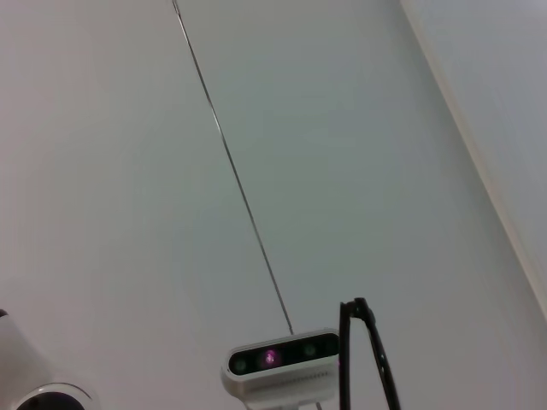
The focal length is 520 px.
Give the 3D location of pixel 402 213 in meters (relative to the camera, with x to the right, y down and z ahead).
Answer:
(0.186, 0.010, 0.778)

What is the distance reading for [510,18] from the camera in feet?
2.154

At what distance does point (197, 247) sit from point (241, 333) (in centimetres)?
13.8

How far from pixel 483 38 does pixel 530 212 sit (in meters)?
0.254

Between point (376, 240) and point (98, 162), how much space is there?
0.423 meters

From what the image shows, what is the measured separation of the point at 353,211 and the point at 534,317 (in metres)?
0.307

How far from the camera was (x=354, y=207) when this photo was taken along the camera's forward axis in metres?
0.774

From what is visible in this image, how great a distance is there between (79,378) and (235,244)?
27.5cm

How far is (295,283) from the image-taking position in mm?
747

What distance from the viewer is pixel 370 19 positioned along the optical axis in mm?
832

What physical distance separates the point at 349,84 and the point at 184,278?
1.271 ft

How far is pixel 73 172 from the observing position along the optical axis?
2.471 ft

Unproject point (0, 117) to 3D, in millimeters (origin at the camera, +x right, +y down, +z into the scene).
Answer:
(-405, -130, 759)

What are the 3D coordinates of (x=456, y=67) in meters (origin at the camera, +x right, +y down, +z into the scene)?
(0.270, -0.212, 0.795)

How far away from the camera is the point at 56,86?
774 mm

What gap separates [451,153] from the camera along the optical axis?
31.63 inches

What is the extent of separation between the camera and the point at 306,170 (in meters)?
0.778

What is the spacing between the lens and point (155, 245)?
742mm
